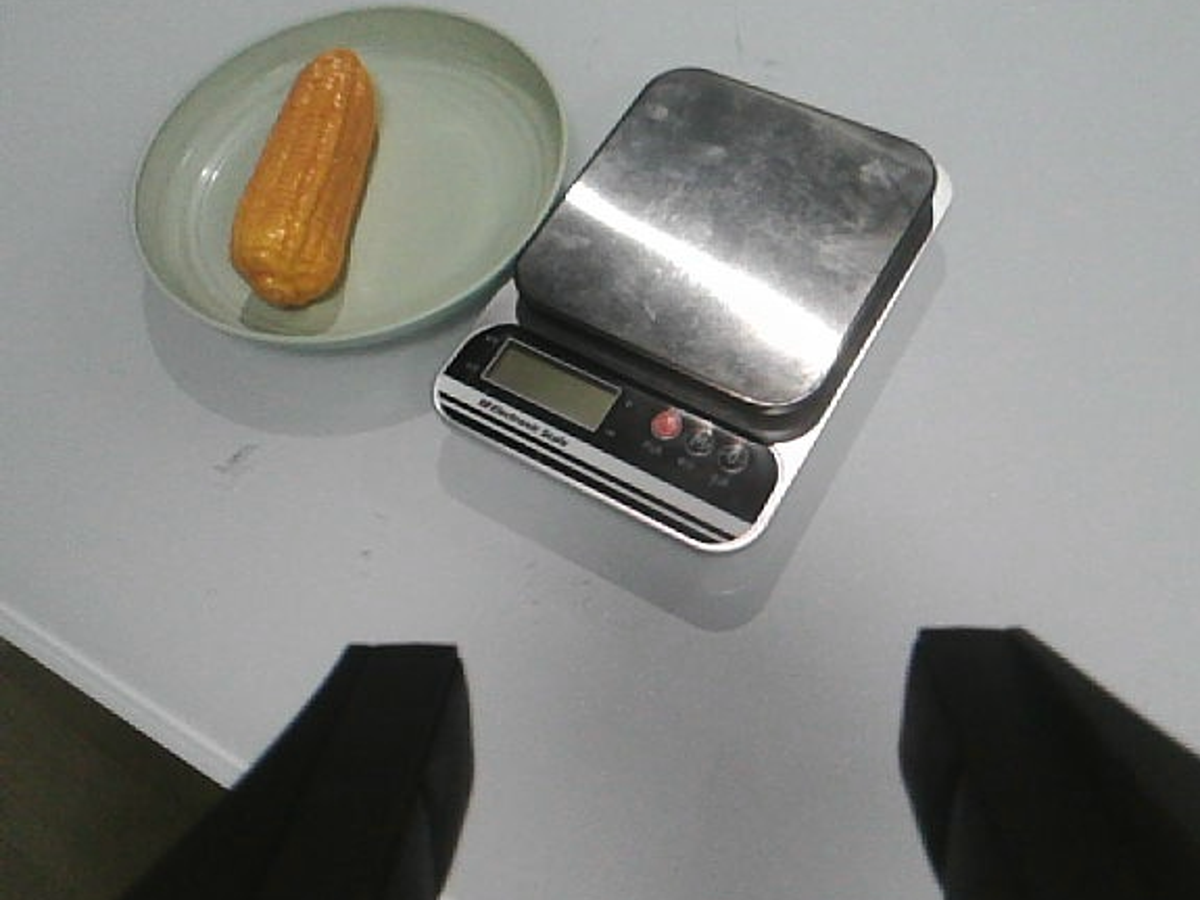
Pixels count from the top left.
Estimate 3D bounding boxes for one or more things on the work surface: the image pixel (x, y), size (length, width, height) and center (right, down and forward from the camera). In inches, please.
- digital kitchen scale: [681, 330], [7.5, 5.6, 1.6], [1.6, -2.4, 16.5] in

